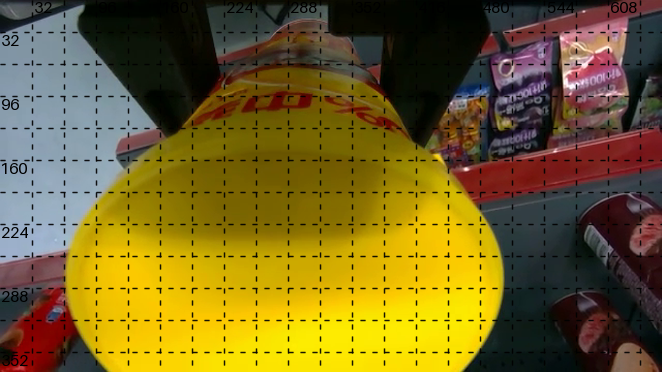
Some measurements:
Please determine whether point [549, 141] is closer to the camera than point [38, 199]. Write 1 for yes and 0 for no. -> 1
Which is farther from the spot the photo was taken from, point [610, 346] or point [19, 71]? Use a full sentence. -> Of point [610, 346] and point [19, 71], the one farther from the camera is point [19, 71].
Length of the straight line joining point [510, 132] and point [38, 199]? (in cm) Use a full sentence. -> The vector from point [510, 132] to point [38, 199] has a length of 188.9 cm.
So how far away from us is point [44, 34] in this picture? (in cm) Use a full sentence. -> The scene depth at point [44, 34] is 116.8 cm.
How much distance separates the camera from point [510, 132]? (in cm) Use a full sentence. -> From where the picture was taken, point [510, 132] is about 71.5 cm away.
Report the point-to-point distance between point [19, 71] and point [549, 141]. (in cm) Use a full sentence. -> The 3D distance between point [19, 71] and point [549, 141] comes to 170.6 cm.
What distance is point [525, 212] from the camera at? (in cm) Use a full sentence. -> From the viewpoint of this photo, point [525, 212] is 32.6 cm away.
